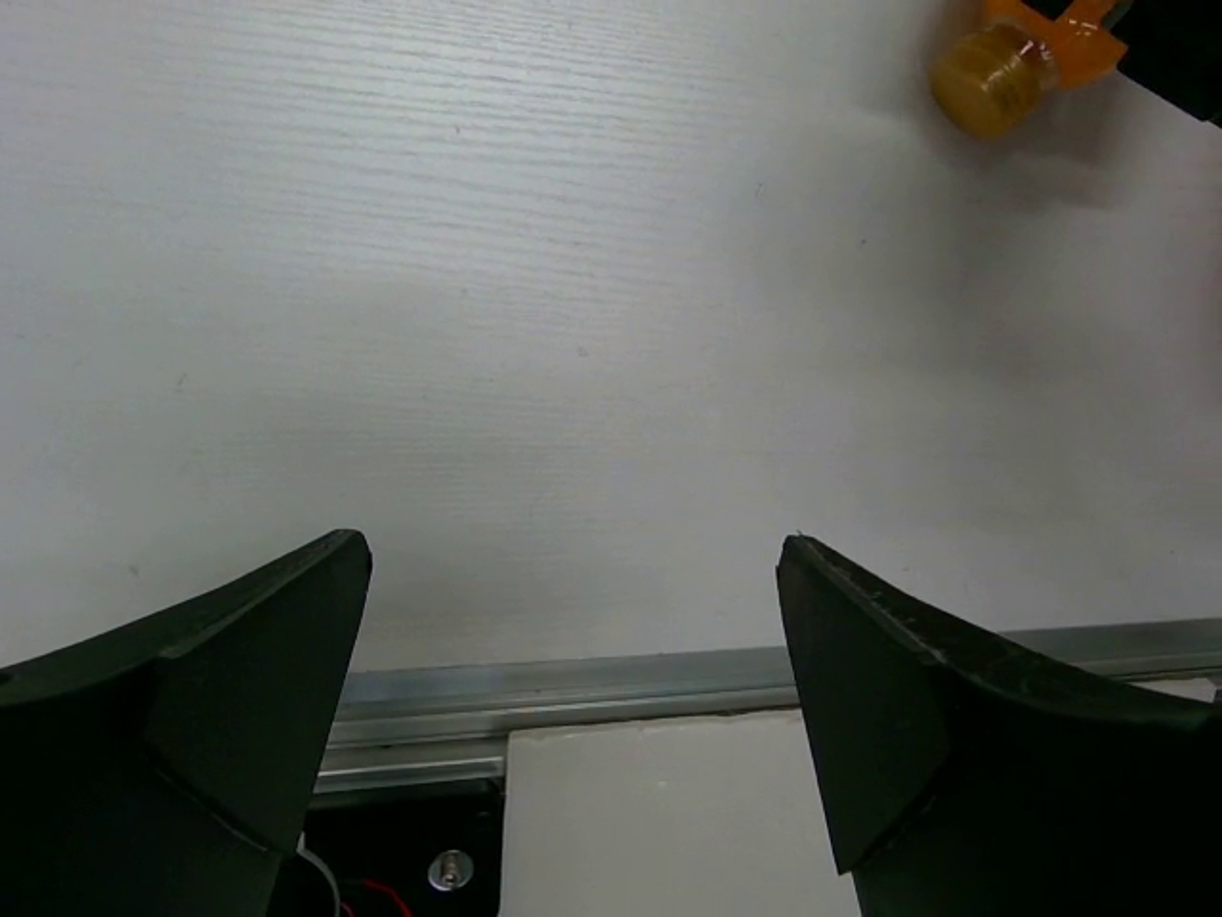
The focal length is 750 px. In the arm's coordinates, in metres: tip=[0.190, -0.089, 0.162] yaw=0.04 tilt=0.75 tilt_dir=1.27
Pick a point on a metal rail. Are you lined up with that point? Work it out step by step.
Metal rail: at (422, 725)
Going straight down, the gripper lands at: (472, 439)
Error right in the picture ≈ -0.024 m
Error up in the picture ≈ -0.122 m
Picture right, in the arm's axes = (cos(yaw), sin(yaw)) = (cos(0.04), sin(0.04)) = (0.999, 0.040)
Picture up, in the arm's axes = (-sin(yaw), cos(yaw)) = (-0.040, 0.999)
Move = error right × picture right + error up × picture up = -0.024 × (0.999, 0.040) + (-0.122) × (-0.040, 0.999) = (-0.019, -0.123) m
Target = tip + move = (0.190, -0.089) + (-0.019, -0.123) = (0.171, -0.212) m
Length of the move = √((-0.019)² + (-0.123)²) = 0.124 m
Lined up (within 0.02 m)? 0.124 ≥ 0.02, so no
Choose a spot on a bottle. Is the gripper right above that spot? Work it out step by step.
Bottle: at (995, 77)
Going straight down, the gripper lands at: (472, 439)
Error right in the picture ≈ 0.200 m
Error up in the picture ≈ 0.137 m
Picture right, in the arm's axes = (cos(yaw), sin(yaw)) = (cos(0.04), sin(0.04)) = (0.999, 0.040)
Picture up, in the arm's axes = (-sin(yaw), cos(yaw)) = (-0.040, 0.999)
Move = error right × picture right + error up × picture up = 0.200 × (0.999, 0.040) + 0.137 × (-0.040, 0.999) = (0.194, 0.145) m
Target = tip + move = (0.190, -0.089) + (0.194, 0.145) = (0.384, 0.056) m
Length of the move = √(0.194² + 0.145²) = 0.242 m
Lined up (within 0.02 m)? 0.242 ≥ 0.02, so no
